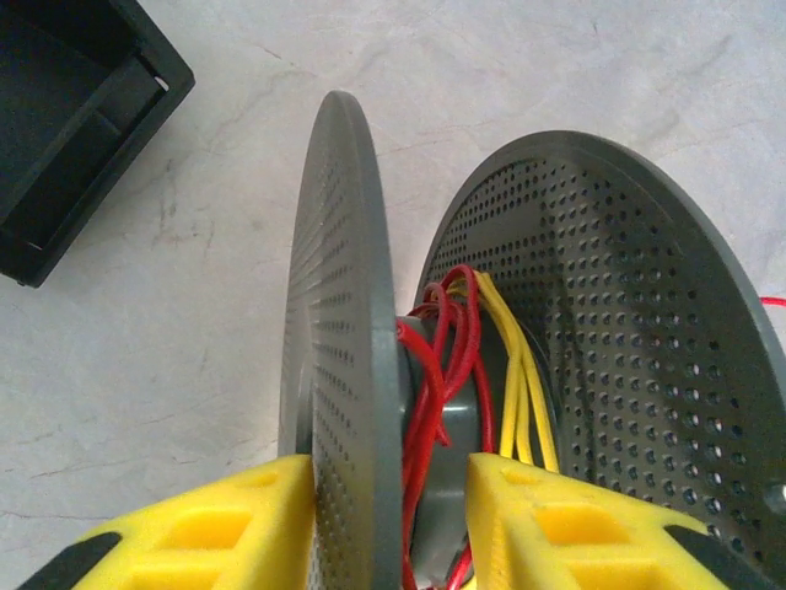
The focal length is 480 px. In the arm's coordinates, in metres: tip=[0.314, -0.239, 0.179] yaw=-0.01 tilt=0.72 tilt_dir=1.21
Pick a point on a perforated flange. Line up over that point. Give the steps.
Perforated flange: at (339, 377)
Where the gripper would land: (296, 430)
Offset right in the picture ~ -0.012 m, after correcting for the viewing angle (in raw pixels, the point is right of the landing spot)
Offset up in the picture ~ 0.019 m
Picture right, in the arm's axes = (cos(yaw), sin(yaw)) = (cos(-0.01), sin(-0.01)) = (1.000, -0.010)
Picture up, in the arm's axes = (-sin(yaw), cos(yaw)) = (0.010, 1.000)
Move = offset right * picture right + offset up * picture up = -0.012 * (1.000, -0.010) + 0.019 * (0.010, 1.000) = (-0.012, 0.019) m
Target = tip + move = (0.314, -0.239) + (-0.012, 0.019) = (0.302, -0.220) m
Length of the move = sqrt((-0.012)**2 + 0.019**2) = 0.022 m
Lined up before moving (within 0.02 m)? 0.022 >= 0.02, so no
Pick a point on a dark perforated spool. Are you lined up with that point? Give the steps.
Dark perforated spool: at (602, 255)
Where the gripper would land: (296, 430)
Offset right in the picture ~ 0.065 m
Offset up in the picture ~ 0.055 m
Picture right, in the arm's axes = (cos(yaw), sin(yaw)) = (cos(-0.01), sin(-0.01)) = (1.000, -0.010)
Picture up, in the arm's axes = (-sin(yaw), cos(yaw)) = (0.010, 1.000)
Move = offset right * picture right + offset up * picture up = 0.065 * (1.000, -0.010) + 0.055 * (0.010, 1.000) = (0.066, 0.054) m
Target = tip + move = (0.314, -0.239) + (0.066, 0.054) = (0.380, -0.185) m
Length of the move = sqrt(0.066**2 + 0.054**2) = 0.085 m
Lined up (within 0.02 m)? 0.085 >= 0.02, so no
